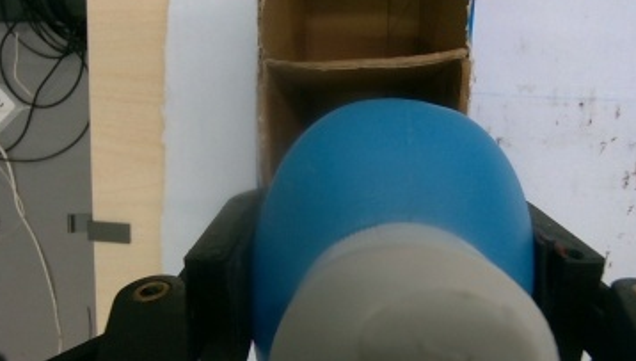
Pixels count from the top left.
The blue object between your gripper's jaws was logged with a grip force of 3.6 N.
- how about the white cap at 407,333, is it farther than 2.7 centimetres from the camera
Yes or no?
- Yes
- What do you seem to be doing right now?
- I seem to be holding a bottle-like object over a cardboard box, perhaps to put it in or take it out.
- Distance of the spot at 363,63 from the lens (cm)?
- Approx. 18.1 centimetres
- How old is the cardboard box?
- I can't tell the box's age from this photo.
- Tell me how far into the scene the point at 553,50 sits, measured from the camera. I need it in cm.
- Approx. 32.2 centimetres
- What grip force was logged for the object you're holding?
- 3.6 N
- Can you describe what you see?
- A black gripper holds a blue object with a whitish top in front of a cardboard box with compartments, with a pale wooden edge and some cables off to the left.
